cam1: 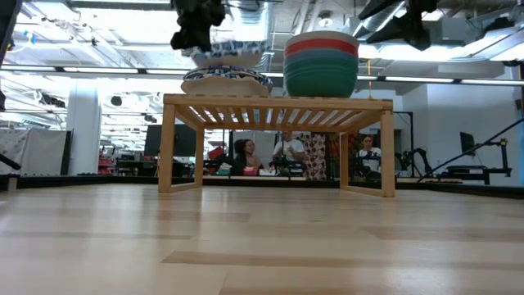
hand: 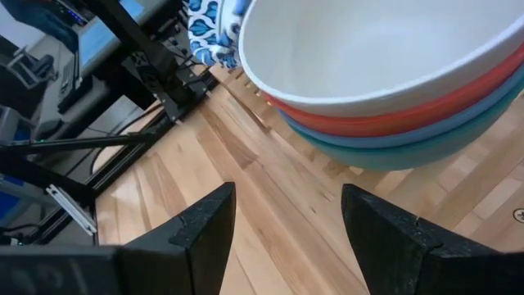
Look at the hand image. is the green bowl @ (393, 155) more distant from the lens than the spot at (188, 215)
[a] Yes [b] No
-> a
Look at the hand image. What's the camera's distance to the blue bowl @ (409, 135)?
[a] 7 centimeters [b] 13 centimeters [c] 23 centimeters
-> b
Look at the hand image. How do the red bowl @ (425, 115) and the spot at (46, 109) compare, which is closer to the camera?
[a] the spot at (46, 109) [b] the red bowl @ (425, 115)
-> b
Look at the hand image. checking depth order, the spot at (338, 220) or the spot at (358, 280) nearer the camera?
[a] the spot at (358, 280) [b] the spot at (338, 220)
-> a
